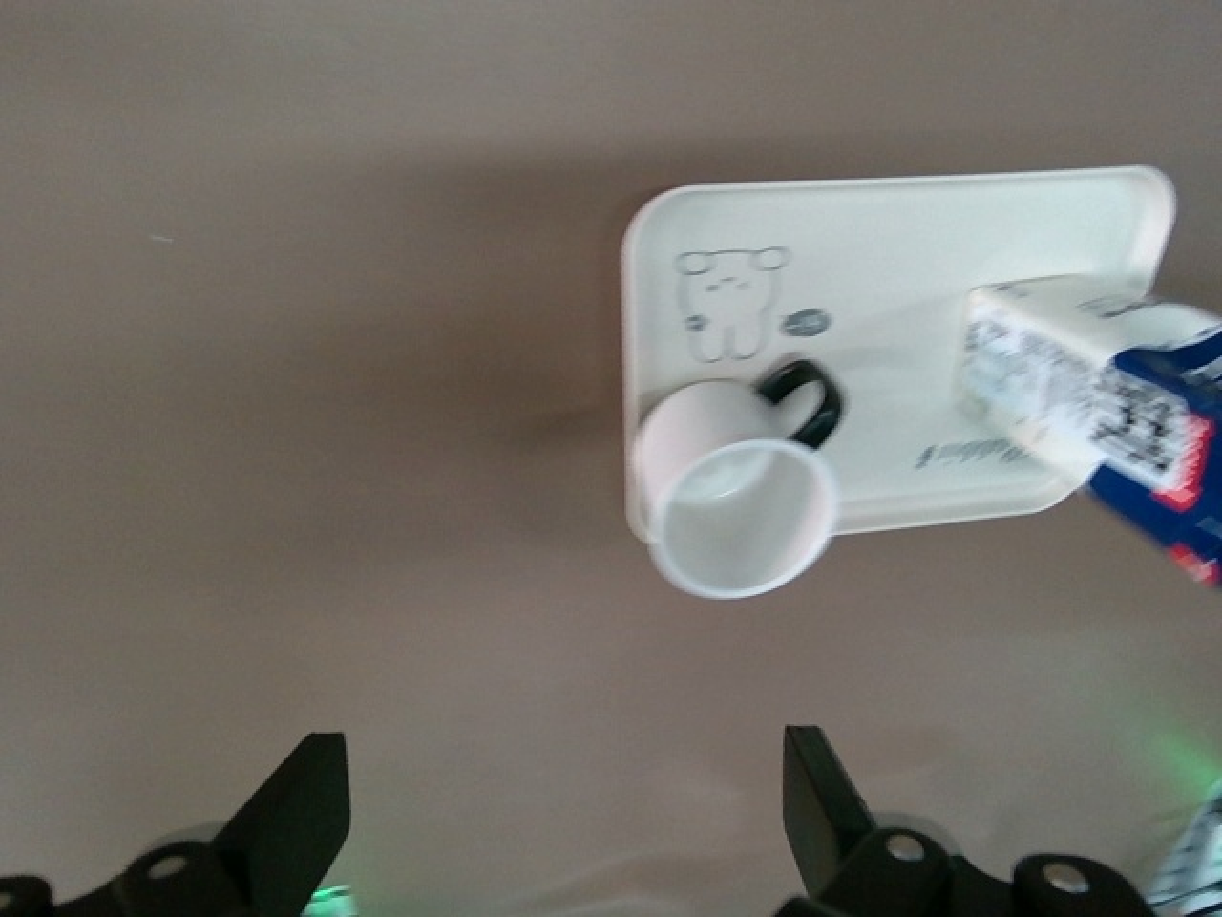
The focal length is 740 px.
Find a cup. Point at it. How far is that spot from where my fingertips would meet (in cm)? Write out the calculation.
Where the fingertips would meet: at (570, 746), depth ≈ 16.4 cm
Cup: at (739, 495), depth ≈ 46.1 cm
Ahead = object depth − fingertip depth = 46.1 − 16.4 = 29.7 cm
Right of the fingertips ≈ 8.7 cm
Down from the fingertips ≈ -4.4 cm
Straight-line distance = √(ahead² + right² + down²) = √(29.7² + 8.7² + (-4.4)²) = 31.3 cm
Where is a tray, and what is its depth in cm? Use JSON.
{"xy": [850, 276], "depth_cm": 40.2}
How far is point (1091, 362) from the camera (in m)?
0.341
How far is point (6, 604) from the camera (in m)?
0.428
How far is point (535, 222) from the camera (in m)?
0.366
